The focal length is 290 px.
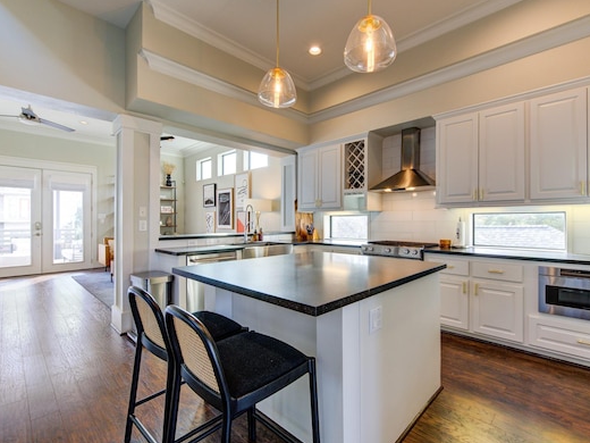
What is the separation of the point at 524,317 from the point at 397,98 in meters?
2.84

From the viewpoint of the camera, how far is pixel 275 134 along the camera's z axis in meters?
4.33

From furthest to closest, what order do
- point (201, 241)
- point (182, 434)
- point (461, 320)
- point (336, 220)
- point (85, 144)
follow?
point (85, 144) → point (336, 220) → point (201, 241) → point (461, 320) → point (182, 434)

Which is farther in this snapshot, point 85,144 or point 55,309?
point 85,144

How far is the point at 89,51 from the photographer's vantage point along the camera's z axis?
3.10 meters

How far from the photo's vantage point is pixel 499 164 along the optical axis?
9.63 ft

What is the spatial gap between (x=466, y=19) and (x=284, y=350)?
12.1 feet

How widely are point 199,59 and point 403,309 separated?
3.36 meters

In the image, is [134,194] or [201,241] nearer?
[134,194]

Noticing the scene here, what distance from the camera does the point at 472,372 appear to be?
7.66 ft

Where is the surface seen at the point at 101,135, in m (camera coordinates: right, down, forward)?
(-4.71, -2.10, 7.34)

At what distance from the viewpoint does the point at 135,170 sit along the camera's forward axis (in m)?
3.39

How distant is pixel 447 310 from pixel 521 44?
275cm

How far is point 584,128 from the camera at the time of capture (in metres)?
2.46

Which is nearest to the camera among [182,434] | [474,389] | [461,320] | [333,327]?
[333,327]

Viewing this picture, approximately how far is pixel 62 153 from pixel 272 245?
20.4 ft

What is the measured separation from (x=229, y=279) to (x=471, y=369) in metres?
2.18

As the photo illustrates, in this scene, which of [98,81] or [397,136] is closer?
[98,81]

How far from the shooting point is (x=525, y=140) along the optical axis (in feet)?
9.10

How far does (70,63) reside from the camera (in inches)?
118

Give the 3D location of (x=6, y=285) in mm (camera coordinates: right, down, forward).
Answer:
(-5370, 1190, 5715)

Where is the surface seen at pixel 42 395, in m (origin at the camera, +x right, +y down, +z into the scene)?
(-1.81, 1.25, 2.20)

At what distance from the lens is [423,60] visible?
3389 mm
